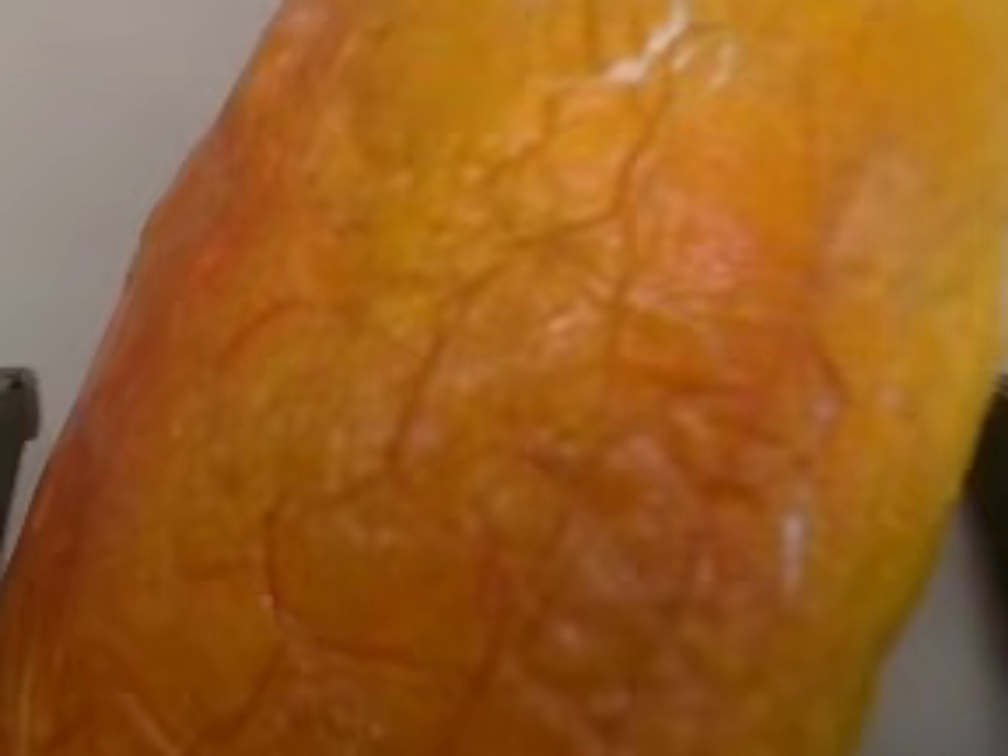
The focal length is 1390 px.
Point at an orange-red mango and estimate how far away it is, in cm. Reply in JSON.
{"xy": [554, 481], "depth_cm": 5.9}
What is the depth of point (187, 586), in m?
0.061
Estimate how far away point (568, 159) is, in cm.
6.2
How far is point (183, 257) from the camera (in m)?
0.069
